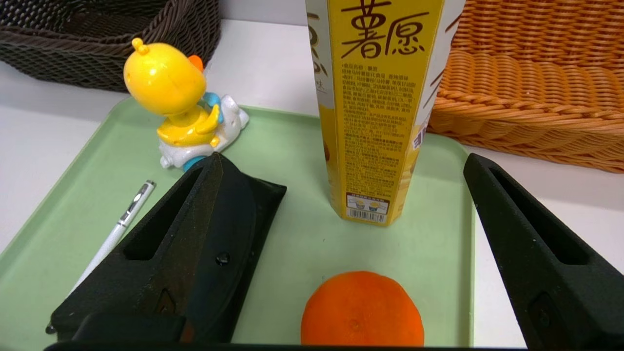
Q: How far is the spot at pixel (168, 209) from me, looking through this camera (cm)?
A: Looks like 9.0 cm.
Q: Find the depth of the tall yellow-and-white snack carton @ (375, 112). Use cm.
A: Approximately 15.2 cm.
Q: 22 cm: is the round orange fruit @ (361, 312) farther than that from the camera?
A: no
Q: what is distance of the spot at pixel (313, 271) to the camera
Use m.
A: The camera is 0.253 m from the spot at pixel (313, 271).
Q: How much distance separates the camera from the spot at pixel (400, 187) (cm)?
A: It's 21.0 cm away.
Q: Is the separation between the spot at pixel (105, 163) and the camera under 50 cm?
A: yes
